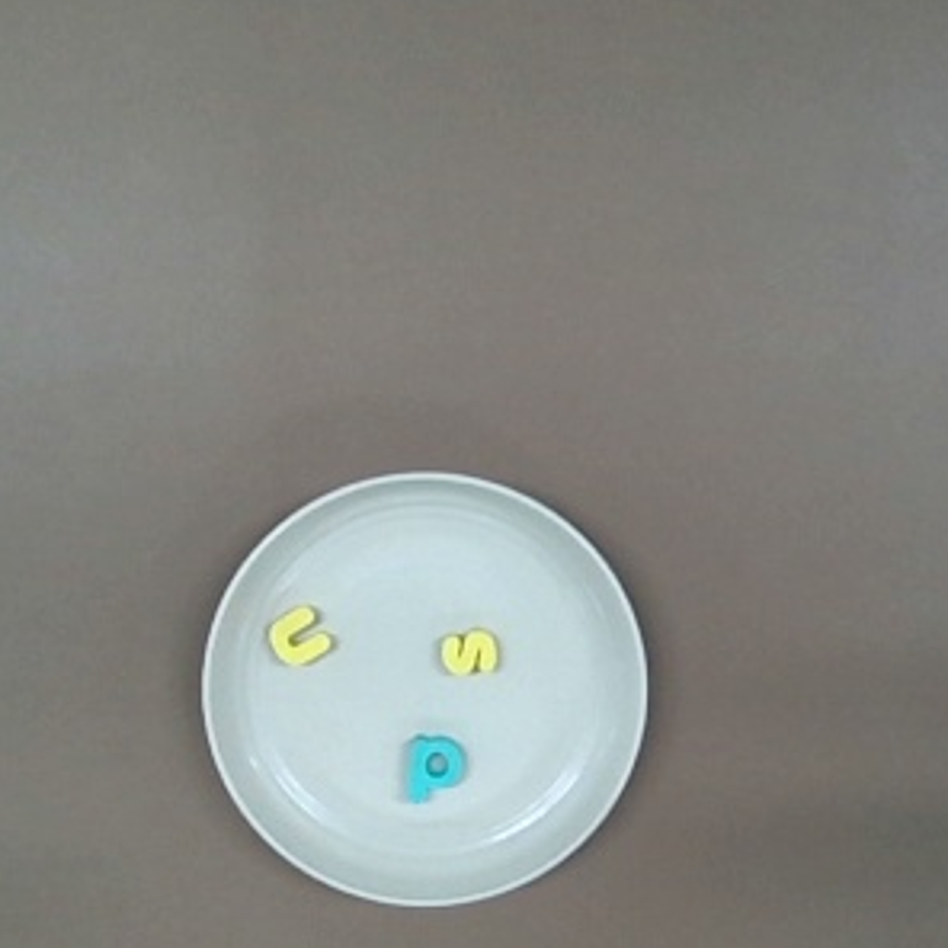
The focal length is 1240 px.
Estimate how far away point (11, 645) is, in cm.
57.2
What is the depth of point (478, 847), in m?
0.577
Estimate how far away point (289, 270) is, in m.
0.548
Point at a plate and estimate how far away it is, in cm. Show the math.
Location: (427, 693)
Opposite edges: (203, 690), (645, 690)
Apparent size = 645 − 203 = 442 px
Actual size ≈ 19.8 cm
Depth = focal length × actual size ÷ apparent size = 1240 × 19.8 ÷ 442 = 55.5 cm
